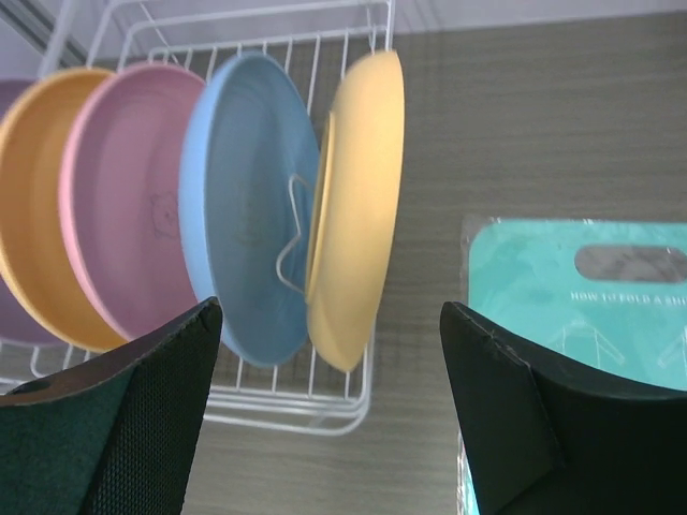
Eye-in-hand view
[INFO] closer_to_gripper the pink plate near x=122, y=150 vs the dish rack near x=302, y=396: the pink plate
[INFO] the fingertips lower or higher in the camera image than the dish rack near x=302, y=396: higher
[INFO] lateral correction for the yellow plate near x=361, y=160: right 1.1 cm
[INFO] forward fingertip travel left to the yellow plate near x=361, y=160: 7.1 cm
